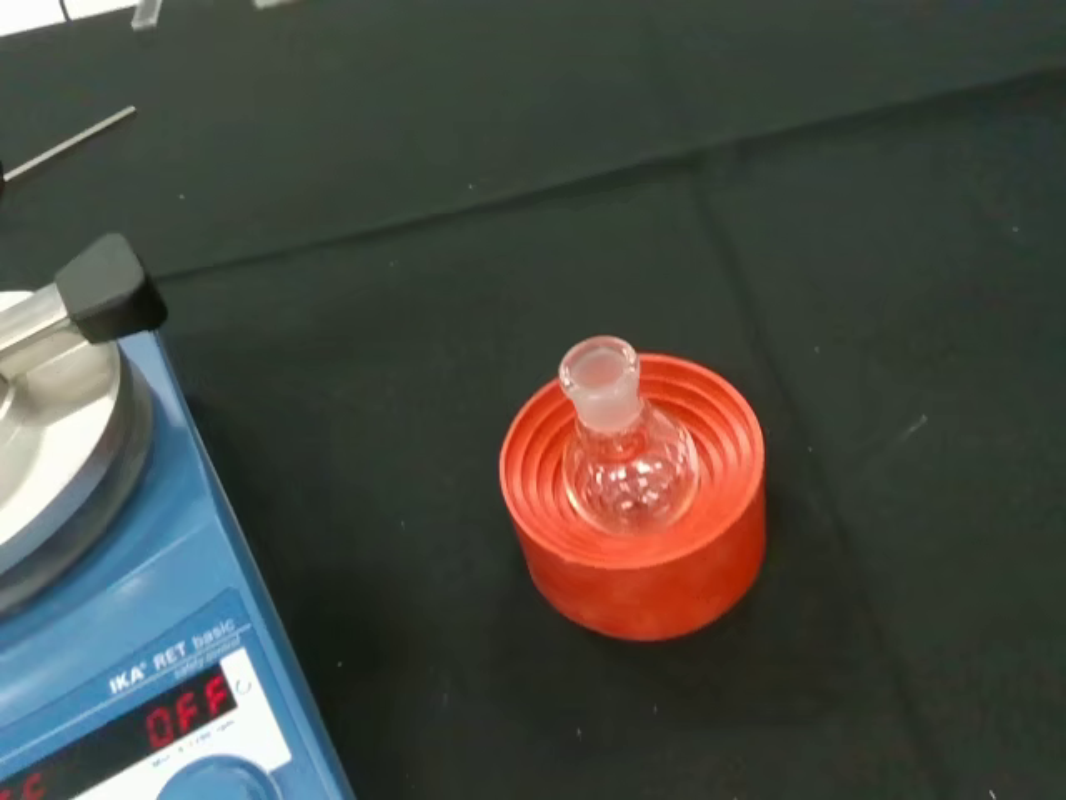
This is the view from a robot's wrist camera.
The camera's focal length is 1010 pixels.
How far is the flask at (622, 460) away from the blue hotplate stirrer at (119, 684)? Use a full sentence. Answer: The distance from the flask to the blue hotplate stirrer is 7 in.
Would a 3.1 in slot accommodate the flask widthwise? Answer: Yep.
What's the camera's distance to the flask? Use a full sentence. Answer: The flask has a depth from the camera of 14 in.
